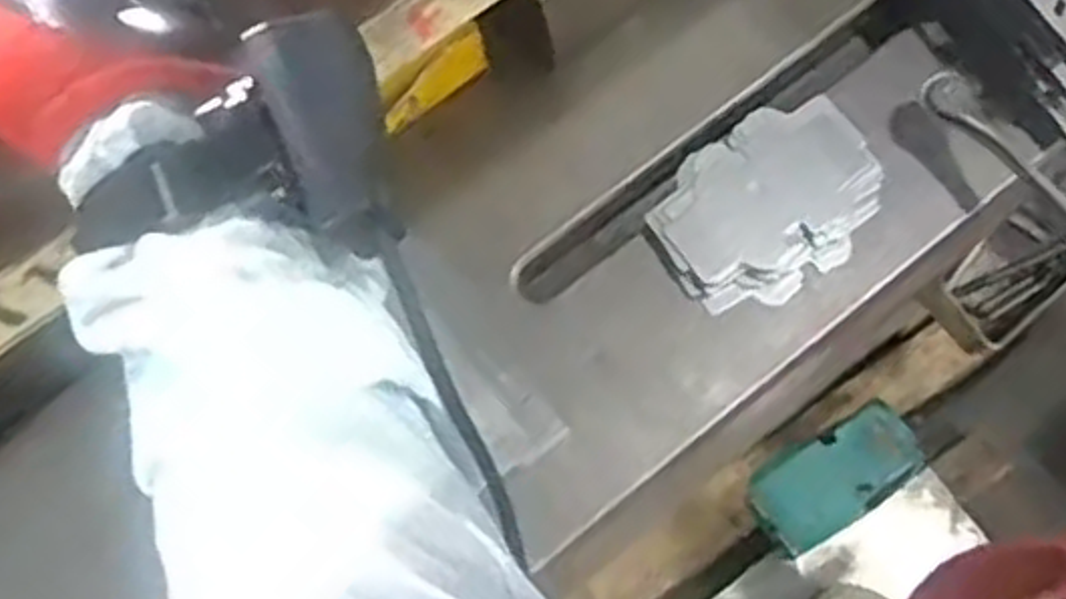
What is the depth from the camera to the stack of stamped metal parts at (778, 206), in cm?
60.6
